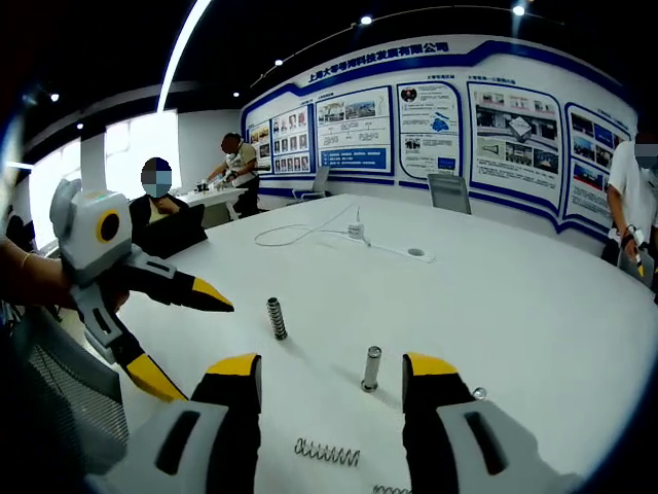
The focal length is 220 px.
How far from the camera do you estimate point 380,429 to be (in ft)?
0.459

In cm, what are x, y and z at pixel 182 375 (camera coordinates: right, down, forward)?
(-17.7, 14.2, 17.9)

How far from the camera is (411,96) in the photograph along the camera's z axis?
5.508 feet

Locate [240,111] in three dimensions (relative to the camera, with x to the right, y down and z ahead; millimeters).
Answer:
(-2118, -3256, 3810)

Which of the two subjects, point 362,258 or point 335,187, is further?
point 335,187

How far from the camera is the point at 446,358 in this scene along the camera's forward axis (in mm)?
205

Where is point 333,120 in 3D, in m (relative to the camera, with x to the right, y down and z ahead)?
(0.008, -1.751, 2.451)

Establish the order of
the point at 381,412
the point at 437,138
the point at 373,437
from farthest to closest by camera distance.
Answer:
the point at 437,138 > the point at 381,412 > the point at 373,437

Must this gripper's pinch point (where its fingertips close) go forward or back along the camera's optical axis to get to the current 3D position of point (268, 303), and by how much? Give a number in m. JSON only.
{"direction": "forward", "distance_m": 0.106}

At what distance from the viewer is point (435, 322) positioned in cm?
26.5

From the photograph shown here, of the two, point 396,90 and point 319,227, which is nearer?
point 319,227

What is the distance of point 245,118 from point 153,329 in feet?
16.422

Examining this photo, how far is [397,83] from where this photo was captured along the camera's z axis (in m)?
1.708

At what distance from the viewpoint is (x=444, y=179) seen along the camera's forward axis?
1322 millimetres

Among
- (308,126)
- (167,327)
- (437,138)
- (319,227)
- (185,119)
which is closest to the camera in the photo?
(167,327)

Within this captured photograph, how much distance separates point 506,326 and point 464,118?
2072mm

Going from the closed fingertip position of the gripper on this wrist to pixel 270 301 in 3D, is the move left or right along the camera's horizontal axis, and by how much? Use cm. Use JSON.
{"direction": "left", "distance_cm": 7.5}

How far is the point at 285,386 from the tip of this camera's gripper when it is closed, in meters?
0.109

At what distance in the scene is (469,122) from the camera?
1428mm

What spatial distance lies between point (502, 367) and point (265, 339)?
29.9 centimetres

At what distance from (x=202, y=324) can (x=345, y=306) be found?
0.723 ft

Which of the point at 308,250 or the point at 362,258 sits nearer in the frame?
the point at 362,258

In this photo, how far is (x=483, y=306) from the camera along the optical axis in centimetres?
28.2

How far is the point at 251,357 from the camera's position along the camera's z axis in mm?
97

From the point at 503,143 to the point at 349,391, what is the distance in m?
2.176

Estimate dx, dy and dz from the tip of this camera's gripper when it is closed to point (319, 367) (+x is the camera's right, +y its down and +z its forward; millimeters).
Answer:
(-19, 61, 86)

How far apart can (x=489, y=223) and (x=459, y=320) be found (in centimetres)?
70.8
